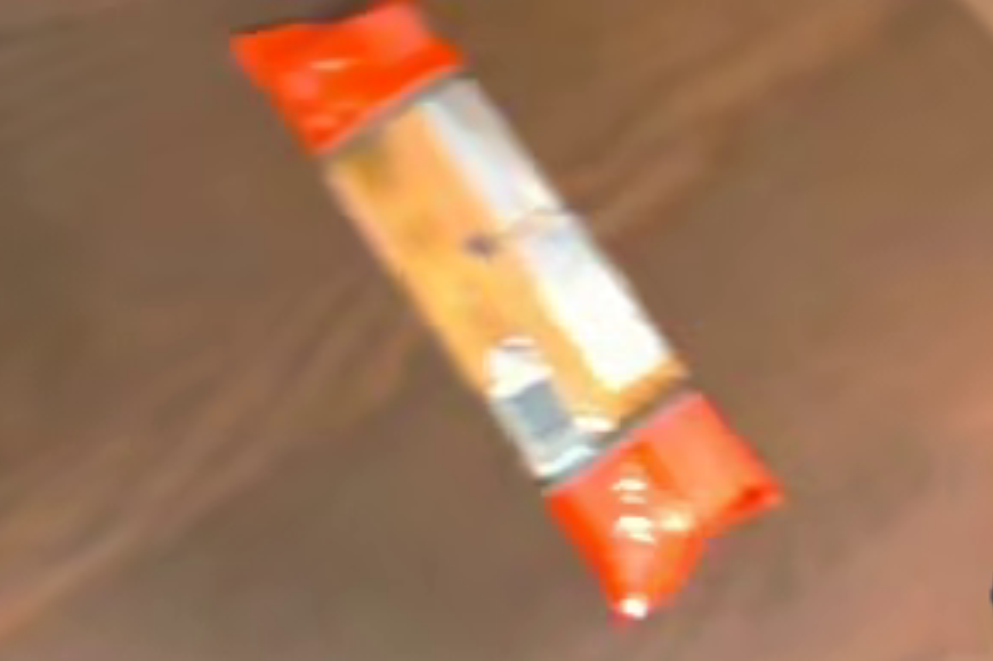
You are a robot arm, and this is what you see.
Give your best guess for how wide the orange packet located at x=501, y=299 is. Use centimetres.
8.3 cm
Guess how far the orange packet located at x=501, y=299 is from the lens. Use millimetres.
504 mm
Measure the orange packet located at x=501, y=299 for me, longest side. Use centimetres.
30.1 cm
